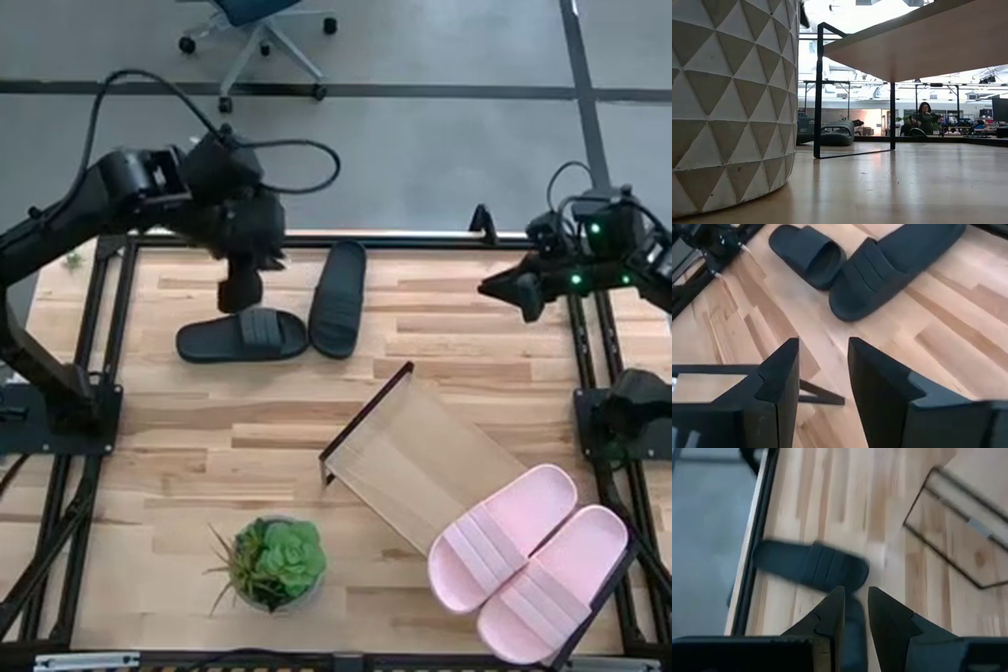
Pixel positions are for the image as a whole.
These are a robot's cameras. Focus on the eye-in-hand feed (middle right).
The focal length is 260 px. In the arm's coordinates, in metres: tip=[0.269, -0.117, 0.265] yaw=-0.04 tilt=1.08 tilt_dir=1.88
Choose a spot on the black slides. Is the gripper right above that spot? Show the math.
Black slides: at (893, 246)
Spot straight below the gripper: (943, 438)
Error right in the picture: about 0.011 m (measured parallel to the ground, though from here the point appears left of the landing spot)
Error up in the picture: about 0.266 m
Picture right, in the arm's axes = (cos(yaw), sin(yaw)) = (cos(-0.04), sin(-0.04)) = (0.999, -0.040)
Picture up, in the arm's axes = (-sin(yaw), cos(yaw)) = (0.040, 0.999)
Move = error right * picture right + error up * picture up = 0.011 * (0.999, -0.040) + 0.266 * (0.040, 0.999) = (0.022, 0.265) m
New position = tip + move = (0.269, -0.117) + (0.022, 0.265) = (0.291, 0.148) m
Length of the move = sqrt(0.022^2 + 0.265^2) = 0.266 m
Lined up (within 0.02 m)? 0.266 >= 0.02, so no
